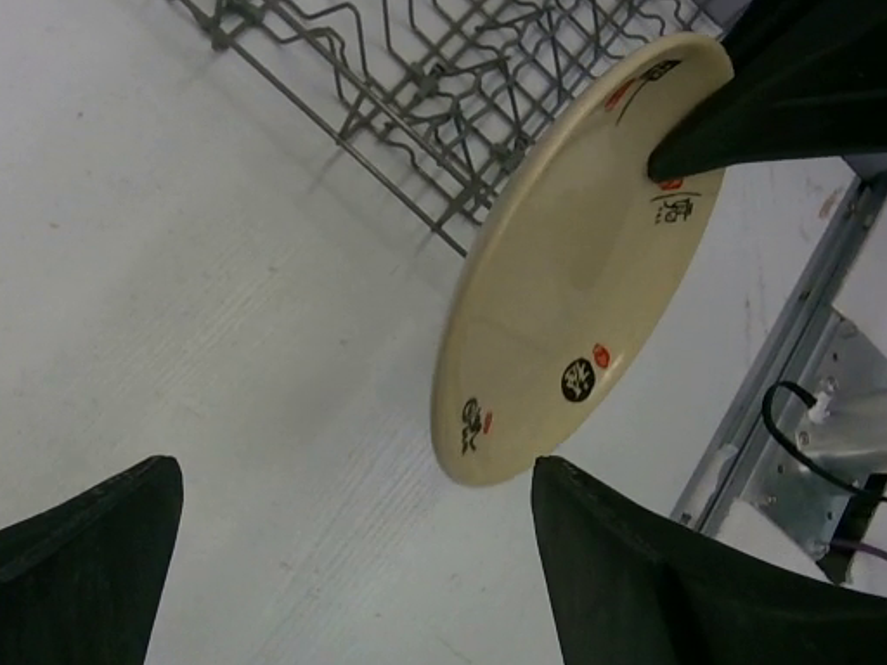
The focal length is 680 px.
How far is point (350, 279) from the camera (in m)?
0.444
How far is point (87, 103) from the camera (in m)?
0.405
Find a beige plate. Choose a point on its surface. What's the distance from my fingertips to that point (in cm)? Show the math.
Where the fingertips would meet: pixel (354, 471), depth ~ 14.9 cm
Beige plate: pixel (586, 245), depth ~ 23.7 cm
Forward = object depth - fingertip depth = 23.7 - 14.9 = 8.8 cm
Right of the fingertips ~ 7.8 cm
Down from the fingertips ~ -7.0 cm
Total distance = sqrt(forward**2 + right**2 + down**2) = sqrt(8.8**2 + 7.8**2 + (-7.0)**2) = 13.7 cm
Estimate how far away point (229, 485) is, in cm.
40.1
